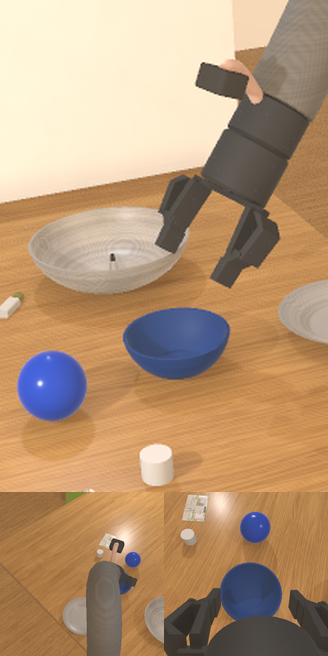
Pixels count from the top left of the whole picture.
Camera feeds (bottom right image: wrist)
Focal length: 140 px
Tell me which is closer to the gripper: the card or the ball.
Answer: The ball
How much should the hand move up or down, in its own frame, to line up with the cylinder? I need it in millimetres.
Answer: Up 62mm
Is the cylinder beyond where the jaws end up after a 110mm advance along their pointing direction?
Answer: Yes
How far should you strafe to line up with the cylinder? I need it in millimetres.
Answer: Left 134mm
